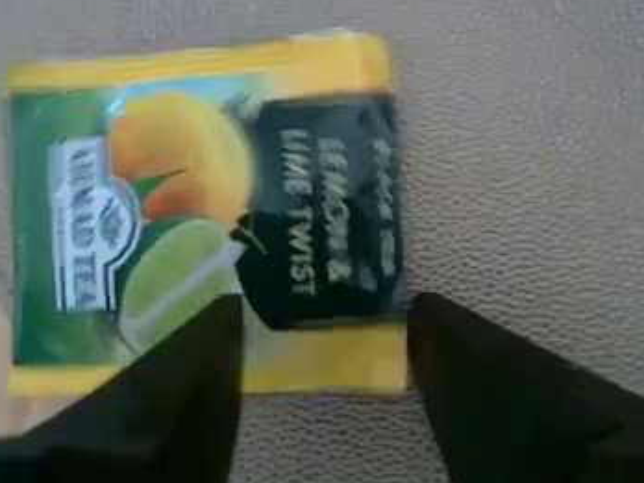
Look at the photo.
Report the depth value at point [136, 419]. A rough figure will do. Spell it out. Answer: Sixty-three millimetres
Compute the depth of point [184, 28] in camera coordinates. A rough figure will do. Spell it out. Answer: Ninety-four millimetres
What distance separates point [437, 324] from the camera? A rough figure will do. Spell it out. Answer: Ninety-two millimetres
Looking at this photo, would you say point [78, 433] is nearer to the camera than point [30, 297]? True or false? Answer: True
